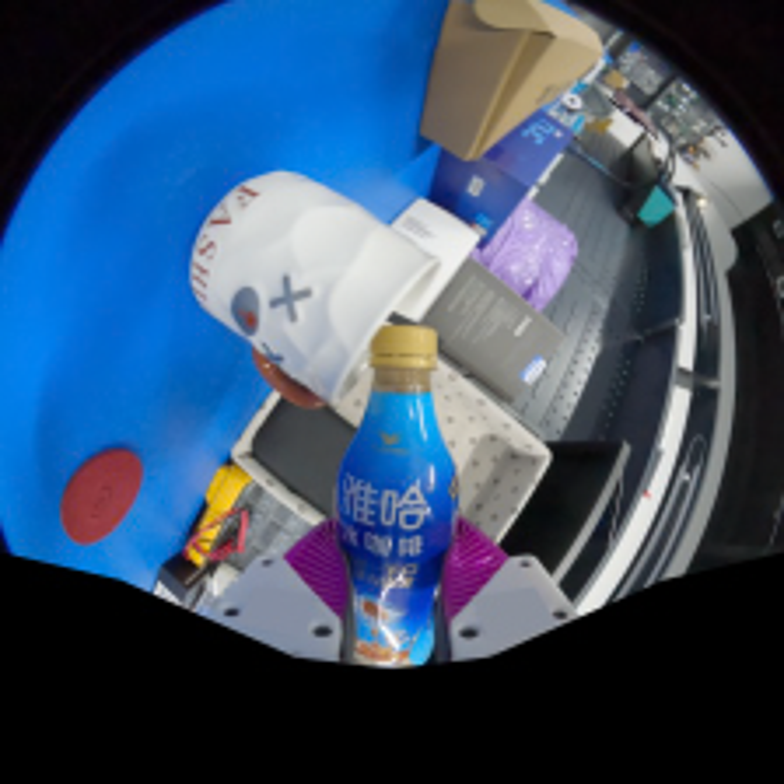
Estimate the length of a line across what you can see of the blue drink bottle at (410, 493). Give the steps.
Actual size: about 4.4 cm
Edges: (337, 493), (456, 493)
Size in pixels = 456 - 337 = 119 px
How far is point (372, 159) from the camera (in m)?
0.177
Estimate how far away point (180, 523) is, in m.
0.280
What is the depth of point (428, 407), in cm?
11.1
